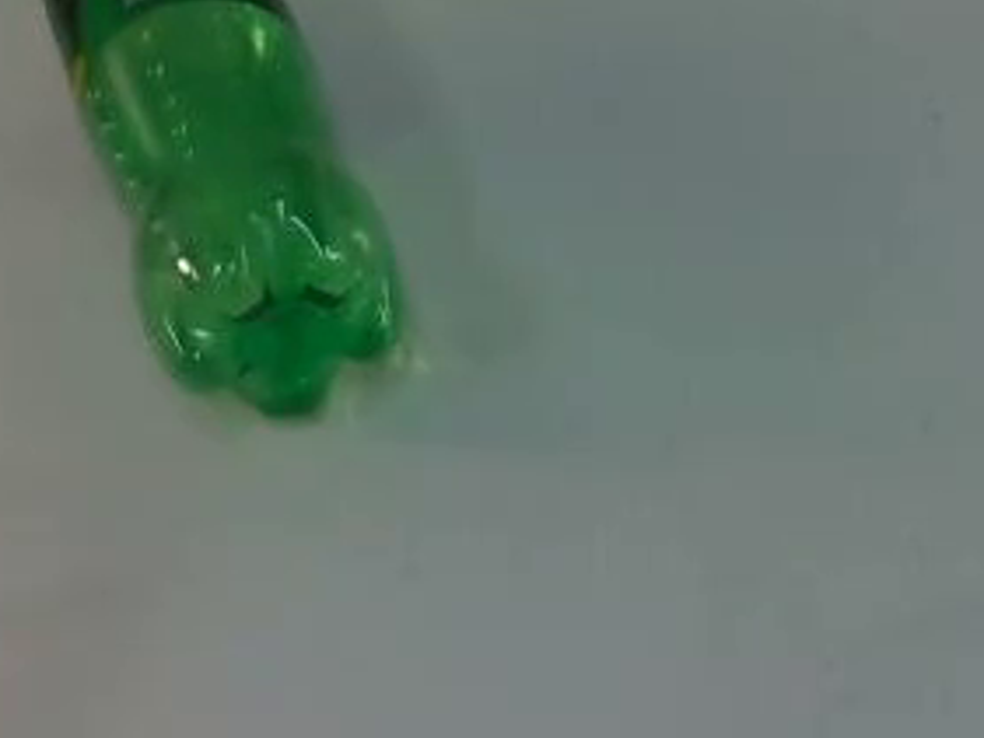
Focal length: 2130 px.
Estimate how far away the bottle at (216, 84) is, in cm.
53.2
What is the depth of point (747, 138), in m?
0.591
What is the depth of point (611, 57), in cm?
61.5
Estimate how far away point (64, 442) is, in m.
0.527
